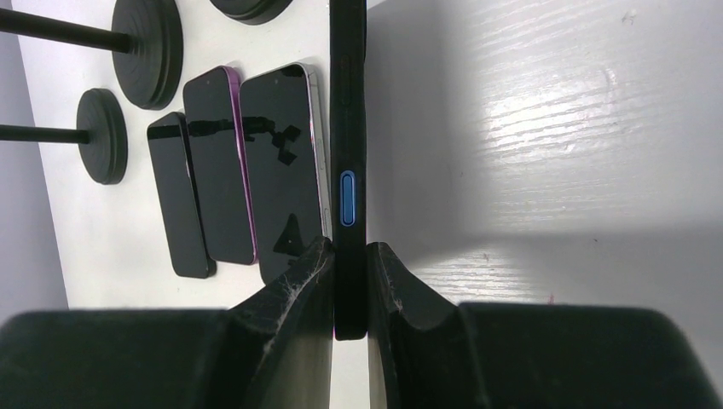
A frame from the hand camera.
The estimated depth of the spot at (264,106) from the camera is 9.4 inches.
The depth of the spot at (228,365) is 1.3 inches.
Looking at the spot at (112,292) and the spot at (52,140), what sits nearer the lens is the spot at (52,140).
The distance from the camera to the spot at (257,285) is 11.2 inches.
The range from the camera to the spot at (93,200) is 19.6 inches.
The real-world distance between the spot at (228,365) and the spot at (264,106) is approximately 8.9 inches.
